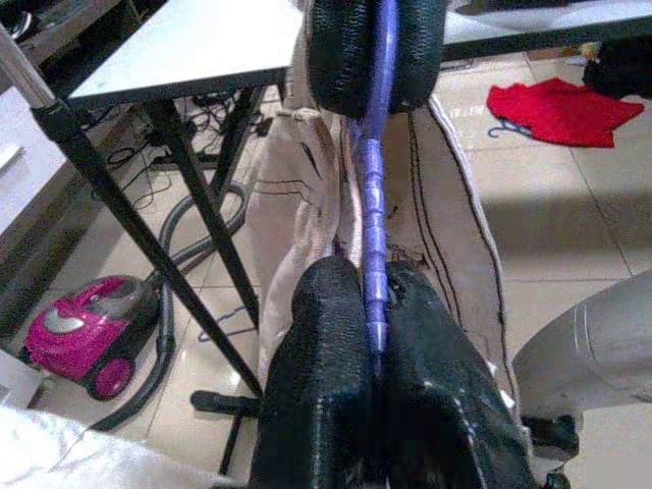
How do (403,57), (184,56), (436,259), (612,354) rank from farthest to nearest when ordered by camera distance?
1. (184,56)
2. (612,354)
3. (436,259)
4. (403,57)

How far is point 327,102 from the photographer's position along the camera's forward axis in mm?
92

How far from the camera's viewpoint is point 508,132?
135.4 centimetres

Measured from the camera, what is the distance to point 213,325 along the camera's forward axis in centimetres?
70.8

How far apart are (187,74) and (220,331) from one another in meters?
0.441

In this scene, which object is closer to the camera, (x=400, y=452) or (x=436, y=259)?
(x=400, y=452)

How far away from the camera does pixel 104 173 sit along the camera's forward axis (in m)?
0.434

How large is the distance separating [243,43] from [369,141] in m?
0.441

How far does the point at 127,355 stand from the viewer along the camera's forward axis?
0.981 meters

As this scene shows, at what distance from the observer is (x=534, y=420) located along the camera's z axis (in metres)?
0.435

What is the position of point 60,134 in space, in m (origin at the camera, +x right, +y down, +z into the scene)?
(-0.253, -0.105, 0.387)

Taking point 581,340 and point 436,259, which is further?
point 581,340

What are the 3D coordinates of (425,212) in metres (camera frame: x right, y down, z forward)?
(0.031, -0.011, 0.134)

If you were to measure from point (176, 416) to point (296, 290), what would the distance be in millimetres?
967

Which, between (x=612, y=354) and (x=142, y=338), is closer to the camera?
(x=612, y=354)

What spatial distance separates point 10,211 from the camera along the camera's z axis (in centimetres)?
93.5

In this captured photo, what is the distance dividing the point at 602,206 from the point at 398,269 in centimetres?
125.6

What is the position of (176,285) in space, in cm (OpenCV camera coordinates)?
(-22.0, 5.8, 60.0)

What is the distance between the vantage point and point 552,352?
15.44 inches

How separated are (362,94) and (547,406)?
43.6 centimetres

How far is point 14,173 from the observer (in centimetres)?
94.0

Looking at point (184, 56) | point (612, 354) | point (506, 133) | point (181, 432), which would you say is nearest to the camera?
point (612, 354)
